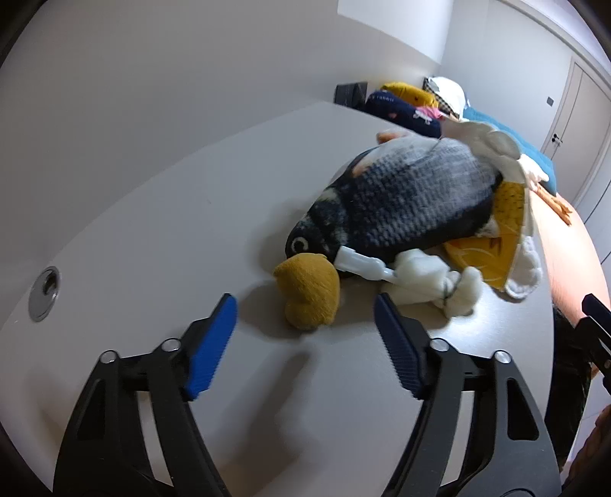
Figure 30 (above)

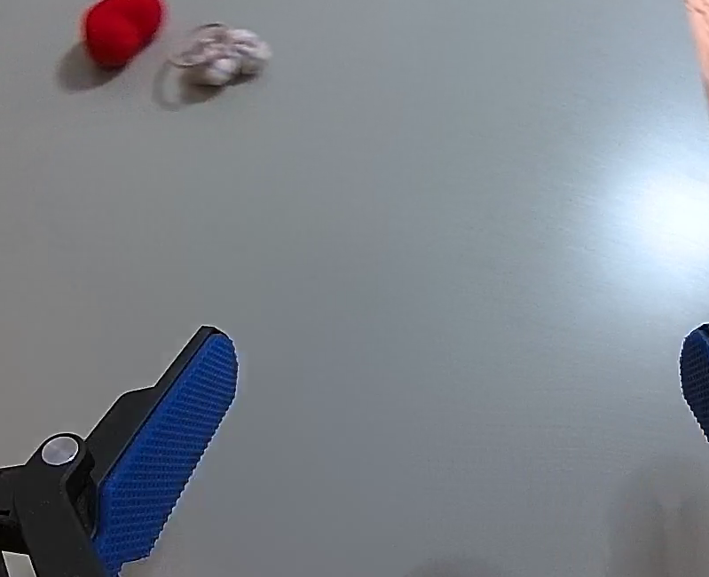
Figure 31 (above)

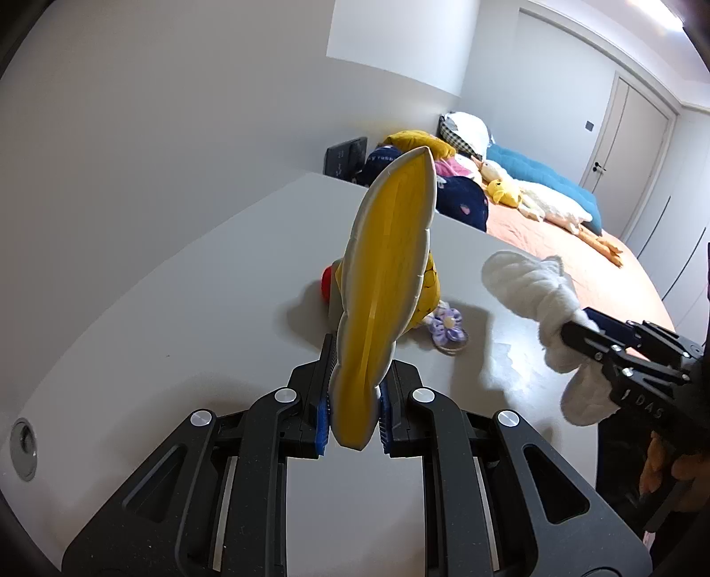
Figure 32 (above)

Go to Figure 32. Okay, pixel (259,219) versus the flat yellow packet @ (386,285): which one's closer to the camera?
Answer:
the flat yellow packet @ (386,285)
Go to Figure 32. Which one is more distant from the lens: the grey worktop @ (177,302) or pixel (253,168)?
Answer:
pixel (253,168)
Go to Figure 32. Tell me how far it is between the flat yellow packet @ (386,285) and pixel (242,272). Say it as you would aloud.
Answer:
two hundred twenty-four millimetres
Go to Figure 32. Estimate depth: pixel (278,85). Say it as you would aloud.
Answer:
two hundred eighty-one millimetres
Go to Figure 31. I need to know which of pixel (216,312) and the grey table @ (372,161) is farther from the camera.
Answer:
the grey table @ (372,161)
